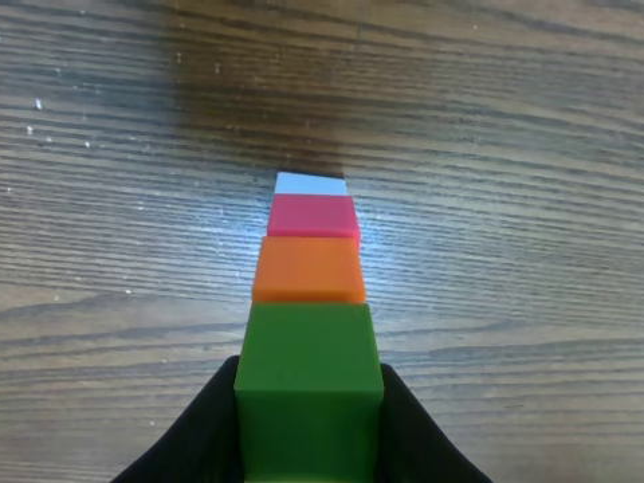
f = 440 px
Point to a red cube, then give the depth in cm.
(x=315, y=216), 12.6 centimeters
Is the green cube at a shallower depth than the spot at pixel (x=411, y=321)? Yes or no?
yes
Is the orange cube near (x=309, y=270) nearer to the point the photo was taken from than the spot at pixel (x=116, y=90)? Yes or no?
yes
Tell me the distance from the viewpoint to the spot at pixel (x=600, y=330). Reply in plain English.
It's roughly 20.8 centimeters from the lens.
